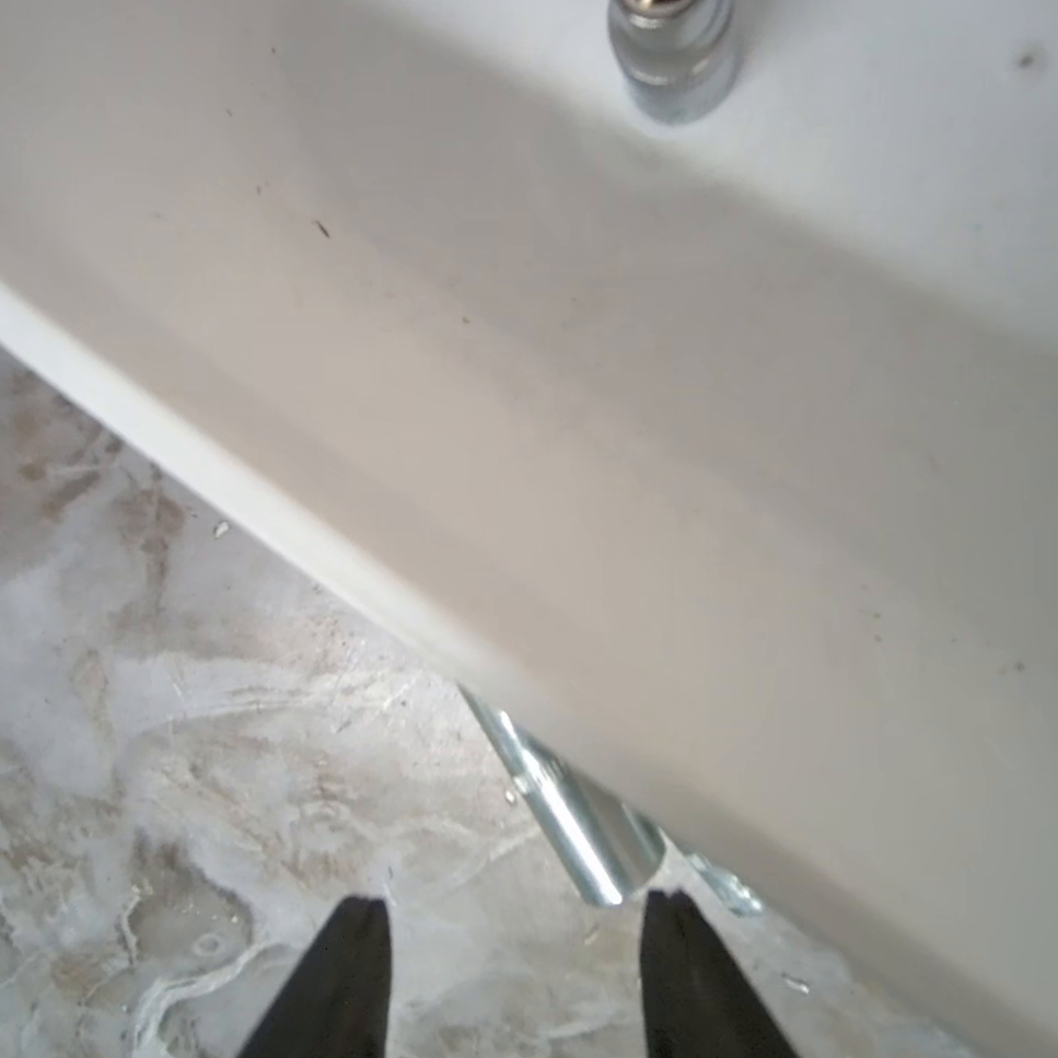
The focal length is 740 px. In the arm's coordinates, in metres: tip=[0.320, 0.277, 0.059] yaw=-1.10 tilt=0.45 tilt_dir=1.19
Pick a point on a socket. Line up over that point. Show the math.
Socket: at (564, 812)
Spot straight below the gripper: (574, 821)
Offset right in the picture ≈ -0.001 m
Offset up in the picture ≈ 0.002 m
Picture right, in the arm's axes = (cos(yaw), sin(yaw)) = (cos(-1.10), sin(-1.10)) = (0.454, -0.891)
Picture up, in the arm's axes = (-sin(yaw), cos(yaw)) = (0.891, 0.454)
Move = offset right * picture right + offset up * picture up = -0.001 * (0.454, -0.891) + 0.002 * (0.891, 0.454) = (0.001, 0.002) m
Target = tip + move = (0.320, 0.277) + (0.001, 0.002) = (0.321, 0.279) m
Length of the move = sqrt(0.001^2 + 0.002^2) = 0.002 m
Lined up to begin with (within 0.02 m)? 0.002 < 0.02, so yes
